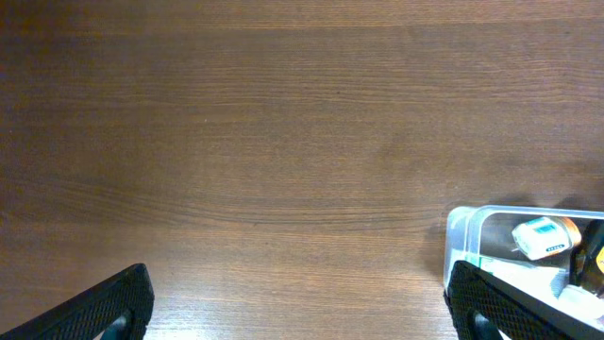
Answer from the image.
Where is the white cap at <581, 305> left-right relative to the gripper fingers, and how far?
31.6 cm right.
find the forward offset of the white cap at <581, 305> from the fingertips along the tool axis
Approximately 17.3 cm.
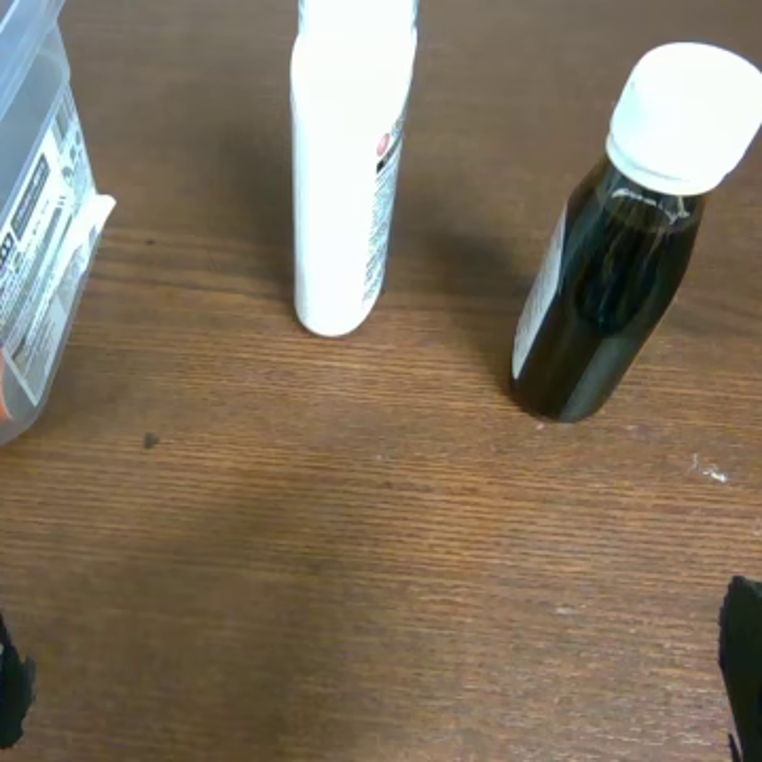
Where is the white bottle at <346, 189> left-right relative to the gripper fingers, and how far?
0.2 cm right.
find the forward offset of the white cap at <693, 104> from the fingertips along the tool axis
Approximately 8.9 cm.
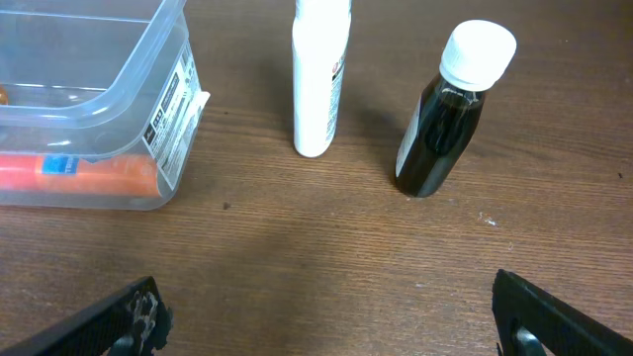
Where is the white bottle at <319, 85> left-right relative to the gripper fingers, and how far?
0.3 cm right.
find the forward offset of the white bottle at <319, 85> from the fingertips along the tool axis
Approximately 12.3 cm.
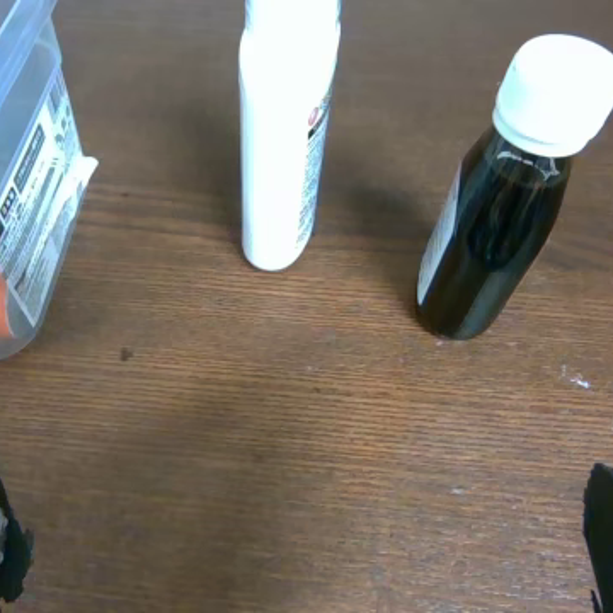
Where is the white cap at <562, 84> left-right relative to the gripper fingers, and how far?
7.7 cm right.
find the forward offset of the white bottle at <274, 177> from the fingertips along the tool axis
Approximately 13.1 cm.
